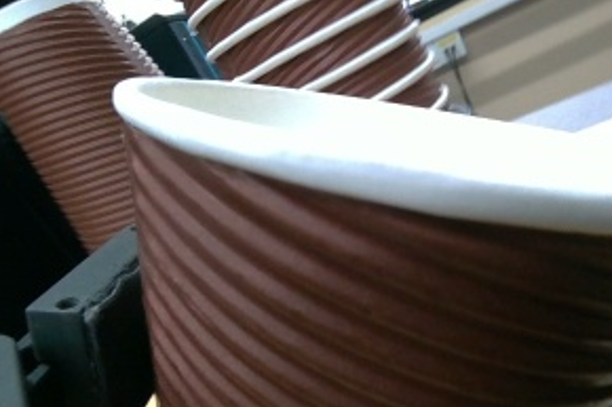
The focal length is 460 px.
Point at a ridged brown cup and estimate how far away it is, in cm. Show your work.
Pixel: (51, 51)
Edge pixels: (22, 144), (151, 63)
Span in the image = √((151 - 22)² + (144 - 63)²) = 152 px
True span ≈ 6.6 cm
Distance from the camera = focal length × true span / span in the image = 460 × 6.6 / 152 = 20.0 cm
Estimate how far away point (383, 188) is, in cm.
4.3
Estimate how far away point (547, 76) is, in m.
1.454
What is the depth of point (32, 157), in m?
0.203
